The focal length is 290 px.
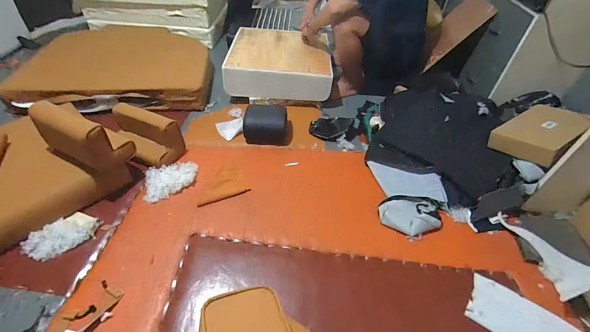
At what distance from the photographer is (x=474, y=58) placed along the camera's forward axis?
144.6 centimetres

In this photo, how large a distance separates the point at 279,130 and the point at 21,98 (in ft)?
4.225

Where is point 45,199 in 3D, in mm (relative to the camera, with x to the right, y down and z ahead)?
(-890, 119, 1002)

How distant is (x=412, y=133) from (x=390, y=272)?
57.9cm

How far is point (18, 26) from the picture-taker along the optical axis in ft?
6.473

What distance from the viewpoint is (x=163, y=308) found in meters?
0.770

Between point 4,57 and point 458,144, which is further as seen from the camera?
point 4,57

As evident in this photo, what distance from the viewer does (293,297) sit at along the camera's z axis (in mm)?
790

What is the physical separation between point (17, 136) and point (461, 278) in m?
1.567

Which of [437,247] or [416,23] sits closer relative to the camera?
[437,247]

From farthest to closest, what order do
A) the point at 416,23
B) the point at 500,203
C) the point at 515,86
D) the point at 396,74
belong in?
the point at 396,74, the point at 416,23, the point at 515,86, the point at 500,203

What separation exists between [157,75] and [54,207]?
3.949 feet

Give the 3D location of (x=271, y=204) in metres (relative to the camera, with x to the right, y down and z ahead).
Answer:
(-0.086, 0.138, 1.024)

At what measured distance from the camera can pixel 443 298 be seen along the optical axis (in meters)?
0.813

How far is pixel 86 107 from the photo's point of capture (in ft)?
4.224

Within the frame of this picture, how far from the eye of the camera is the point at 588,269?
0.811 metres

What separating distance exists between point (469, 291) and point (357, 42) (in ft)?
3.624

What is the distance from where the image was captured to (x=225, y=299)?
561 millimetres

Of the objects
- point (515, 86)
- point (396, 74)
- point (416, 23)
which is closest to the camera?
point (515, 86)

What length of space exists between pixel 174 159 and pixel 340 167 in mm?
668

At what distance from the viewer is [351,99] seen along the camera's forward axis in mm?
1489

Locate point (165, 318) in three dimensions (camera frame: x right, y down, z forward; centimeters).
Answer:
(-34.3, 40.5, 75.4)

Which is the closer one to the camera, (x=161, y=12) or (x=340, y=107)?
(x=340, y=107)
